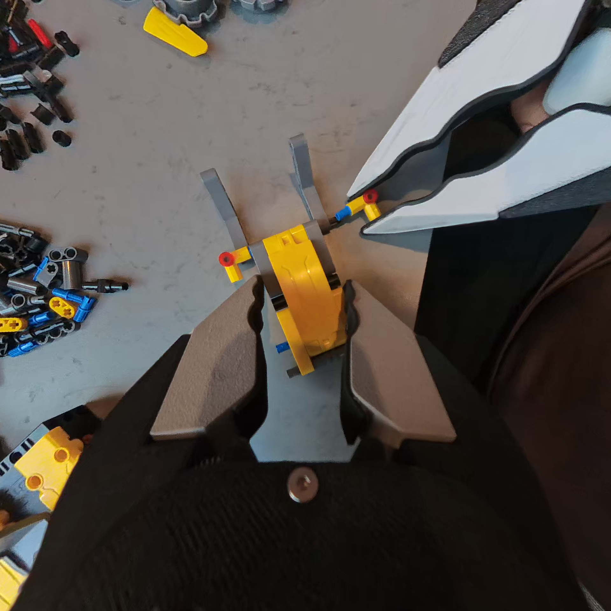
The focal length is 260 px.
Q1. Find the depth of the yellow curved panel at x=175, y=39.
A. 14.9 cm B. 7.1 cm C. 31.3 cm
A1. A

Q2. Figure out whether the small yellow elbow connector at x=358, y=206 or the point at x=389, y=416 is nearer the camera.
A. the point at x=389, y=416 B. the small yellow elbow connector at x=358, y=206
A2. A

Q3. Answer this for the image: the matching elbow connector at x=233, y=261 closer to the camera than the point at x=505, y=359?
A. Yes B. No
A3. A

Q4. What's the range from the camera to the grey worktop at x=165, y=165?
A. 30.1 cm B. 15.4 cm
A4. B

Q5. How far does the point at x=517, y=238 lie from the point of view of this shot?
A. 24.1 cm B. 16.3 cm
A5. A

